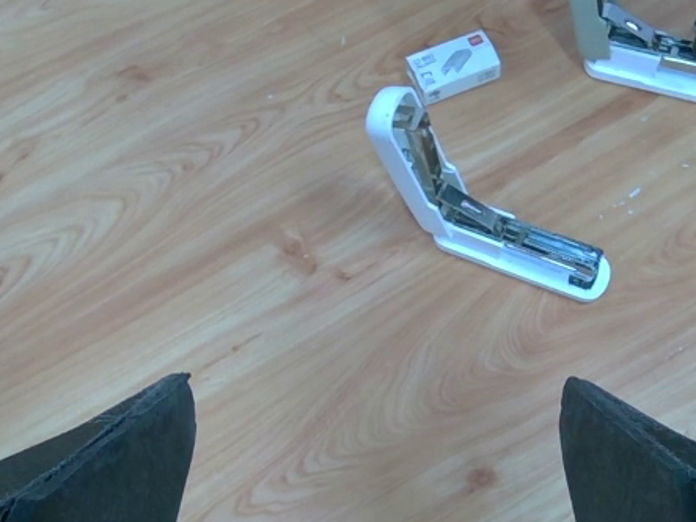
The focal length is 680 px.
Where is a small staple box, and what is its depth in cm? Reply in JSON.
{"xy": [454, 68], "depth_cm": 43.3}
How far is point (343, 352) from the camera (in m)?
0.40
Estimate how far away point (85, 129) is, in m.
0.45
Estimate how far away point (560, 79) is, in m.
0.45
